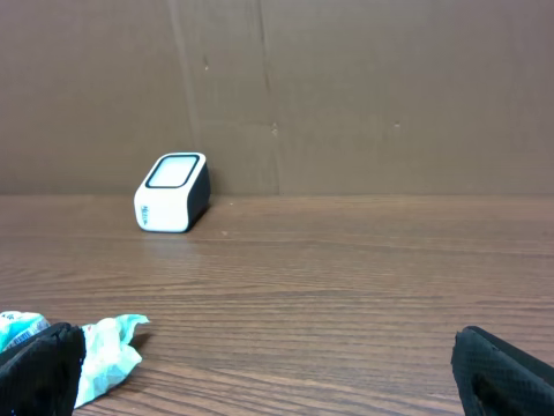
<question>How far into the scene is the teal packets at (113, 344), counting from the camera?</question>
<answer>The camera sees the teal packets at (113, 344) at a depth of 31.0 cm.</answer>
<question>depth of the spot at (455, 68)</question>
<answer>The z-distance from the camera to the spot at (455, 68) is 51.4 cm.</answer>
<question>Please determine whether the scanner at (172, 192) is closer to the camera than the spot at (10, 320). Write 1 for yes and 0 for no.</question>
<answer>0</answer>
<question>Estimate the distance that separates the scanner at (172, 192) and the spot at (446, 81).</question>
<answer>As the crow flies, the scanner at (172, 192) to the spot at (446, 81) is 42.3 cm.</answer>
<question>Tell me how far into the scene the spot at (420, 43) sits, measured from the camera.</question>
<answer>The camera depth at the spot at (420, 43) is 51.1 cm.</answer>
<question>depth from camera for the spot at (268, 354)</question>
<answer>From where the picture was taken, the spot at (268, 354) is about 33.5 cm away.</answer>
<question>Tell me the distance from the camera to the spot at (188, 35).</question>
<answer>The spot at (188, 35) sits 58.6 cm from the camera.</answer>
